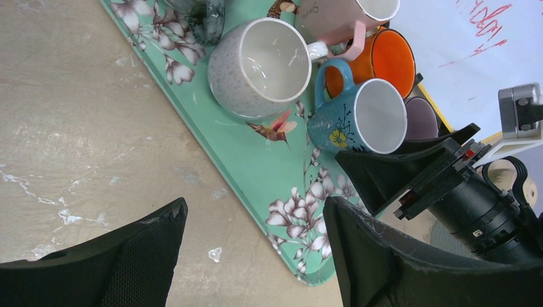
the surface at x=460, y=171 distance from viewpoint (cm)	23
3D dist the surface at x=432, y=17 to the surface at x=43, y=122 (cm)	50
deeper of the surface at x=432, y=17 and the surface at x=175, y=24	surface at x=432, y=17
